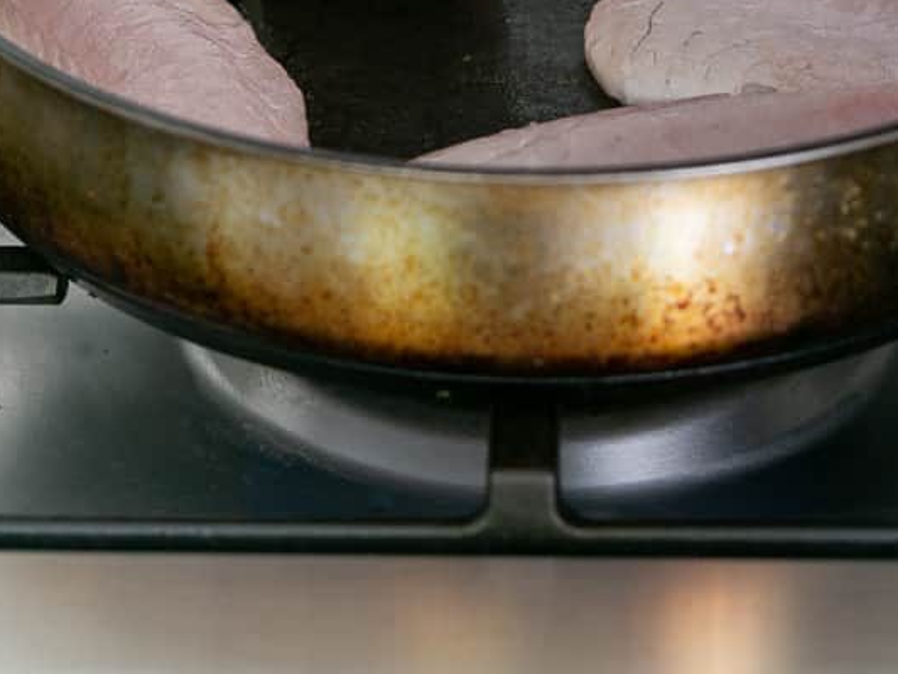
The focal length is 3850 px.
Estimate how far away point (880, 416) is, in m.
0.810
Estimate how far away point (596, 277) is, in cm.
72.4
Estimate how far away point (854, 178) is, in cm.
72.4
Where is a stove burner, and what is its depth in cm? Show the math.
Position in the image: (583, 436)
Edges: (203, 391), (841, 426)
Apparent span = sqrt((841 - 203)^2 + (426 - 391)^2) = 639 px
Real span: about 13.3 cm
Depth = focal length * real span / apparent span = 3850 * 13.3 / 639 = 80.1 cm
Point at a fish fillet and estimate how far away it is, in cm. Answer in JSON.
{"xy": [812, 21], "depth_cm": 87.8}
